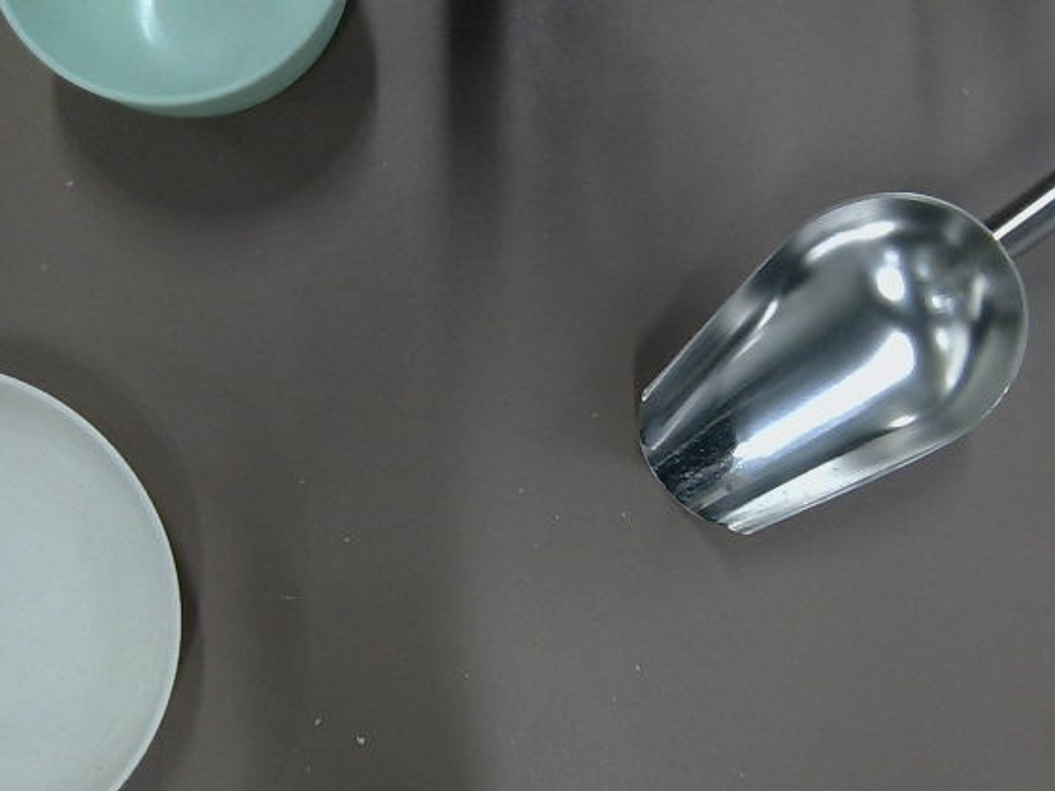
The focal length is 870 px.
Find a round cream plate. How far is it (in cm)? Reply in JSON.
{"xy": [17, 623], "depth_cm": 36.1}
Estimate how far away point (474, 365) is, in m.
0.361
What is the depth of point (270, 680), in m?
0.361
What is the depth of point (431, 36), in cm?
36.2
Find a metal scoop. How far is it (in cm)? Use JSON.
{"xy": [831, 361], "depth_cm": 33.4}
